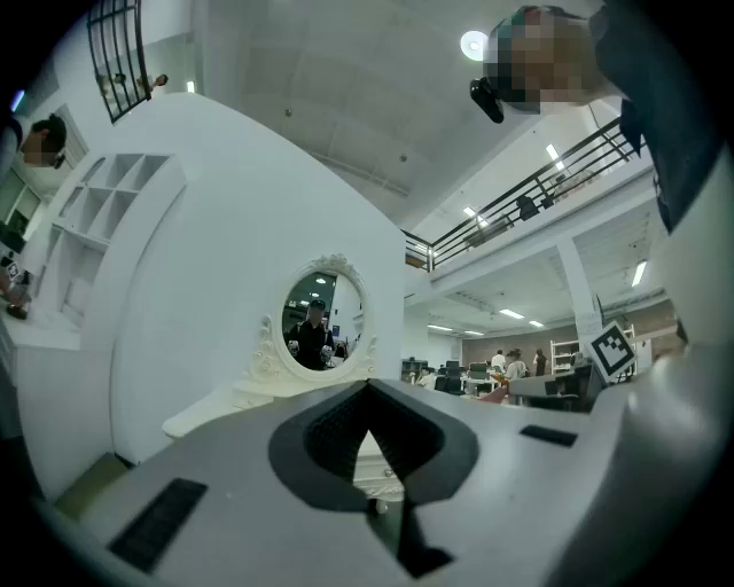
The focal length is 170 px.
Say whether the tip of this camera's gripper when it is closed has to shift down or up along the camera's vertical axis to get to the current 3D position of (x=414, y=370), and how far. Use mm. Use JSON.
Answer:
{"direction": "down", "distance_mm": 1863}

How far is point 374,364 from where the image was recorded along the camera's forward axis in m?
0.948

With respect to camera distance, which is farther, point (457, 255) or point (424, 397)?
point (457, 255)

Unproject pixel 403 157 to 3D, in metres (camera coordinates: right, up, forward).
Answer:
(1.033, 3.686, 3.871)

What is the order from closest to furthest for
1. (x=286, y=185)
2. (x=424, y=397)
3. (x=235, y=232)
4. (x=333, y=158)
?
(x=424, y=397)
(x=235, y=232)
(x=286, y=185)
(x=333, y=158)

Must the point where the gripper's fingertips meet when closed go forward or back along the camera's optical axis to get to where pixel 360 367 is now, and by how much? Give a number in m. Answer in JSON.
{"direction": "forward", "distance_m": 0.800}

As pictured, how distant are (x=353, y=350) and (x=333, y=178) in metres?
1.291

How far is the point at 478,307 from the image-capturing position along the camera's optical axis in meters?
4.145

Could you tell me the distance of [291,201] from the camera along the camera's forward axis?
1.023 m

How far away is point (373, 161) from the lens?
4.123 metres

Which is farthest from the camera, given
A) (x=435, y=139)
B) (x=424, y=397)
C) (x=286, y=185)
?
(x=435, y=139)

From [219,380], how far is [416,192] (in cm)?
593.6

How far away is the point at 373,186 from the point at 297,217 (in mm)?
4893

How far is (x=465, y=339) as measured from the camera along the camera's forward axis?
557.8 centimetres

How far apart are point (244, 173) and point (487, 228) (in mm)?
3638

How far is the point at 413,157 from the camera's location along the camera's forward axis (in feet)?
12.554

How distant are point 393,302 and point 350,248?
45.9cm

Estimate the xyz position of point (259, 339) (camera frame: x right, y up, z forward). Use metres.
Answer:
(-0.514, -0.223, 0.760)

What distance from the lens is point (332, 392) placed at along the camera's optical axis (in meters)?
0.088

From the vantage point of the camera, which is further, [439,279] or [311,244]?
[439,279]

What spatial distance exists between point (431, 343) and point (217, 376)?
560.9cm

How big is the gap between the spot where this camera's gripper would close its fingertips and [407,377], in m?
4.553

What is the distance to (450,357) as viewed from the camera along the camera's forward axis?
5400 millimetres

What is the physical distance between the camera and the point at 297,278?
0.900m

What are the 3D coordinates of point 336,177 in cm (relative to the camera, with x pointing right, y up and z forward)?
(-22.7, 95.6, 123.6)

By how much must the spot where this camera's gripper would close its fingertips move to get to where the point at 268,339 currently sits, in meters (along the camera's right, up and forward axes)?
(-0.473, -0.167, 0.656)

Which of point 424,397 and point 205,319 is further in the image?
point 205,319
